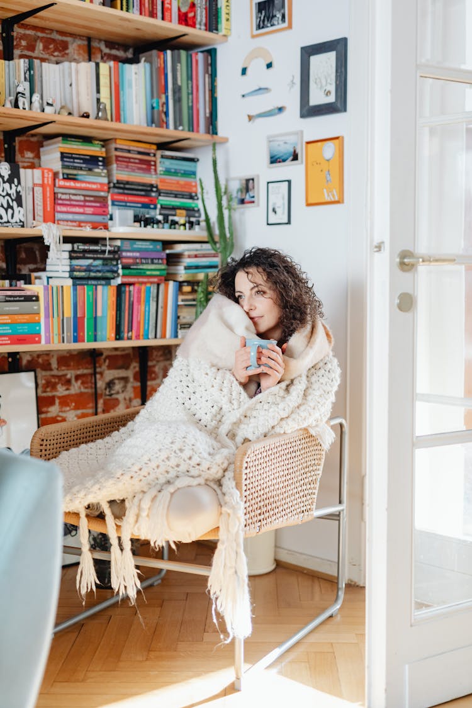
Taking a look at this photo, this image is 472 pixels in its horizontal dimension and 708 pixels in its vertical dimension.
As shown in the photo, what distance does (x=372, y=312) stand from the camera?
183 cm

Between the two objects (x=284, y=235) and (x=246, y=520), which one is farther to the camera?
(x=284, y=235)

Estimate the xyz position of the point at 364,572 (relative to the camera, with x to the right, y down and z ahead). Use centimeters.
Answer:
(45, 76, 273)

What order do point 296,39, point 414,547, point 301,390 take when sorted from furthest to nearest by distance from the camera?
point 296,39
point 301,390
point 414,547

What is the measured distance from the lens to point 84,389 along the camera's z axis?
10.2ft

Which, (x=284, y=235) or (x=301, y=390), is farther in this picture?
(x=284, y=235)

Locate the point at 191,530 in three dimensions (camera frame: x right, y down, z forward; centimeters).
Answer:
(-11, 43, 194)

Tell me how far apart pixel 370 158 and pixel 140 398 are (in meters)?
1.36

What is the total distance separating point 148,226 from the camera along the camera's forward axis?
303cm

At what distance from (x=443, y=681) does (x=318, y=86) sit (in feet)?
6.33

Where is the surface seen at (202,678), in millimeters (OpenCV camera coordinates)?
(-91, 880, 2131)

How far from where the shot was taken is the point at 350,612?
2.54 meters

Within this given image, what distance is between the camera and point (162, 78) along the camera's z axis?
9.89ft

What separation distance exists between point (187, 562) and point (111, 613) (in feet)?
1.62

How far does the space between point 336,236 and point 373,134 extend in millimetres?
364

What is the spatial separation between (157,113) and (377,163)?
56.6 inches

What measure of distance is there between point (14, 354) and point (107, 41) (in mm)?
1295

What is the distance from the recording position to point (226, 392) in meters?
2.28

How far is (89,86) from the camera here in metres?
2.83

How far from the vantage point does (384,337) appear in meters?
1.81

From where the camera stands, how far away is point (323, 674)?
2146mm

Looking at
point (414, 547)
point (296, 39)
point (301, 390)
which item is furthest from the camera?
point (296, 39)
